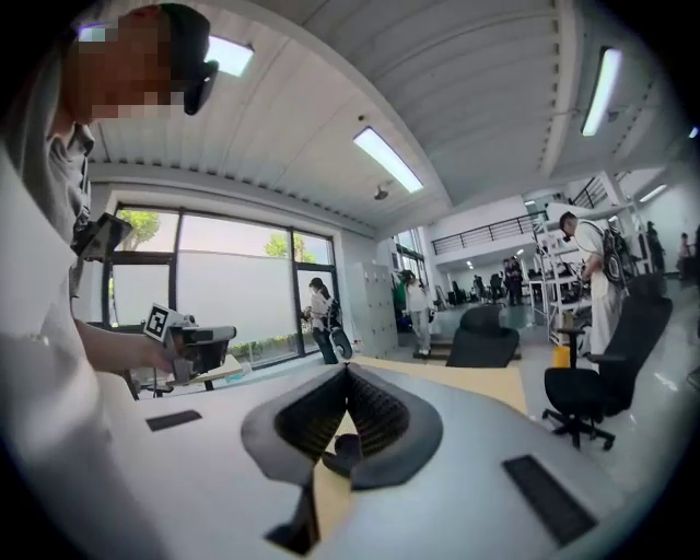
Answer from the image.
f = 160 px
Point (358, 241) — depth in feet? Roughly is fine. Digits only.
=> 12
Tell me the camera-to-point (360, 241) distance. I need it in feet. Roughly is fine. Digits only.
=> 12
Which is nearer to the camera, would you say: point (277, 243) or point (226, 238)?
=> point (226, 238)
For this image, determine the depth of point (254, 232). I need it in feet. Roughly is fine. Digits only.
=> 8
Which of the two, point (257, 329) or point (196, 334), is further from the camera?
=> point (257, 329)
